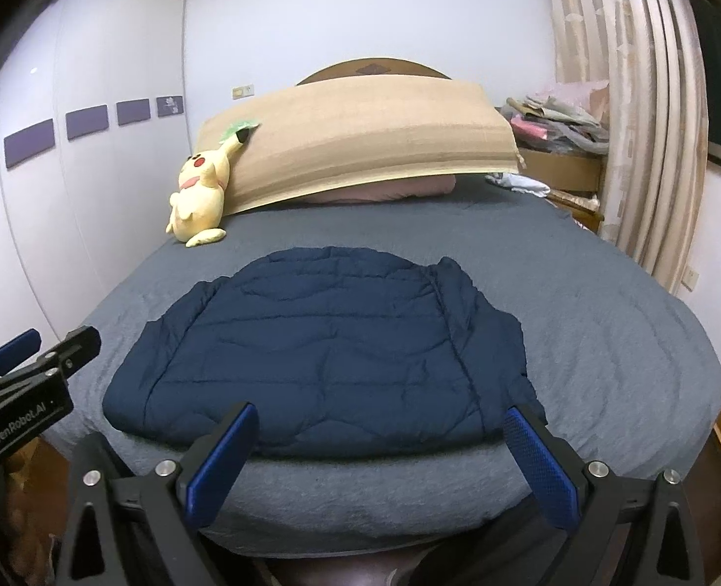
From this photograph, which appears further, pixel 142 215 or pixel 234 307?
pixel 142 215

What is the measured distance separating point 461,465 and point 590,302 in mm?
387

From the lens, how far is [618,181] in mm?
1022

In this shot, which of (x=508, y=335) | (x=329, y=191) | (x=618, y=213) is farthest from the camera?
(x=618, y=213)

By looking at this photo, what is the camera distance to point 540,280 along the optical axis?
0.49 meters

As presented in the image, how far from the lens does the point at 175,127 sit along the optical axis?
1.62 meters

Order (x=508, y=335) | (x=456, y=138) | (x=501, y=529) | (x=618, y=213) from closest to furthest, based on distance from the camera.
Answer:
(x=501, y=529) < (x=508, y=335) < (x=456, y=138) < (x=618, y=213)

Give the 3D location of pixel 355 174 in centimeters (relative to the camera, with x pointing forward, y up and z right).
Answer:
(87.0, 35.9, -1.8)

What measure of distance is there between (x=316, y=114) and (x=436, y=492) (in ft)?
3.35

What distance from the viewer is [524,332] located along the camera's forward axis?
0.38m

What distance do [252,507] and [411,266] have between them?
370 millimetres

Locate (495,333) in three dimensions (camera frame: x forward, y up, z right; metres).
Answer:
(0.291, -0.041, 0.141)

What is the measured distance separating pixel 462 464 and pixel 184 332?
0.35 meters

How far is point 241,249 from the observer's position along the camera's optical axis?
0.69 m

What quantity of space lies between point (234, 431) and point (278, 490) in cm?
19.7

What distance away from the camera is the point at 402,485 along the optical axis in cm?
22.8

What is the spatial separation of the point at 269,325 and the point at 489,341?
0.24 metres

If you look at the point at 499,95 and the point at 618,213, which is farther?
the point at 499,95

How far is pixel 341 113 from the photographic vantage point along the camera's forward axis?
85.0 cm

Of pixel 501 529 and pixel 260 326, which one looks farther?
pixel 260 326

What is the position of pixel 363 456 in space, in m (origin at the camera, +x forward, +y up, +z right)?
(0.247, -0.148, 0.002)

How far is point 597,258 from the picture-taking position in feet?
1.84

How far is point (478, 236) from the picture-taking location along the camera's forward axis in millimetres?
674
